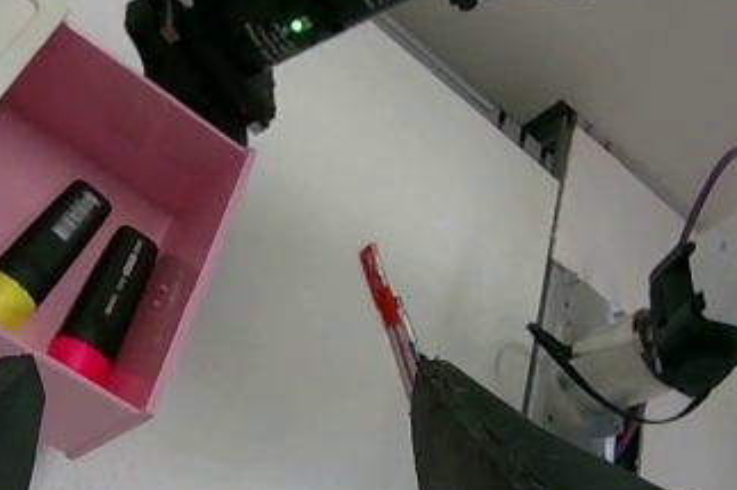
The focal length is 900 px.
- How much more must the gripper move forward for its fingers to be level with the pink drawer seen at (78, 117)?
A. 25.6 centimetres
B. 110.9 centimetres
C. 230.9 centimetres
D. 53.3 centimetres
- A
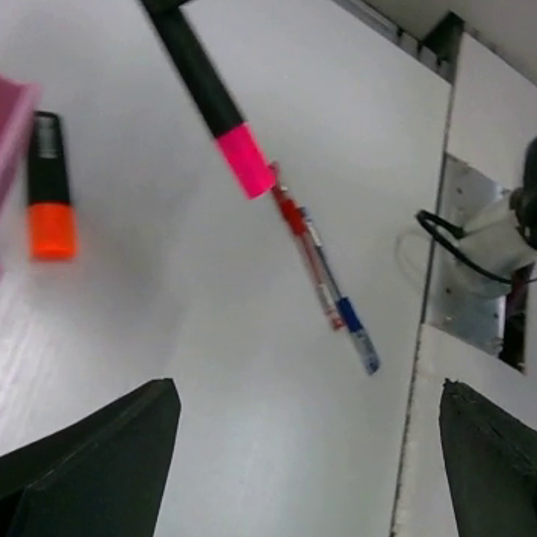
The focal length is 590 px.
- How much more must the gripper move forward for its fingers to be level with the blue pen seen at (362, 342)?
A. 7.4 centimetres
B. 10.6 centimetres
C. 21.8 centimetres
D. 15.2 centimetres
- C
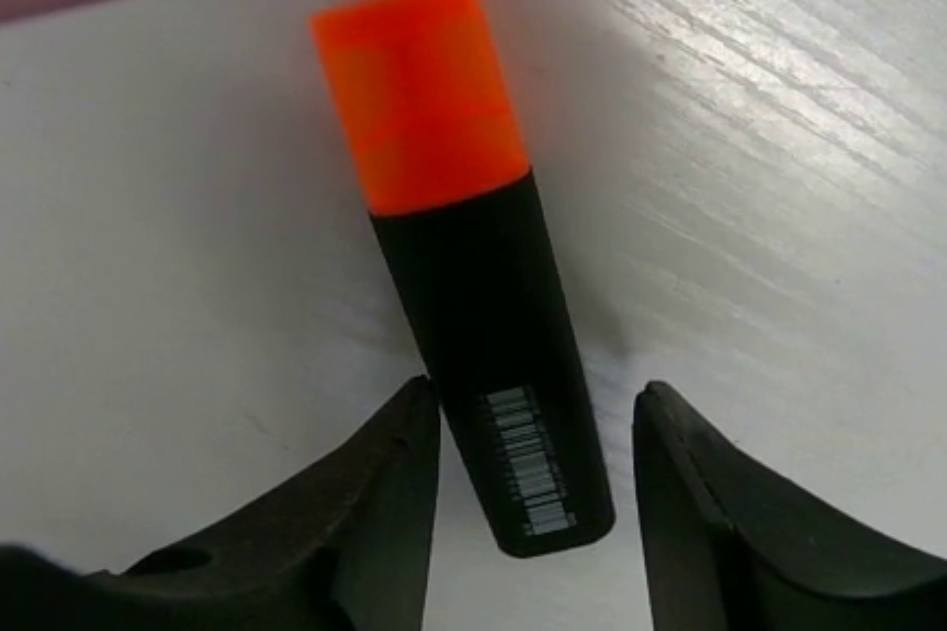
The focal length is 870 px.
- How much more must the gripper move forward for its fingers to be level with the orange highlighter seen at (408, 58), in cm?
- 2.3 centimetres
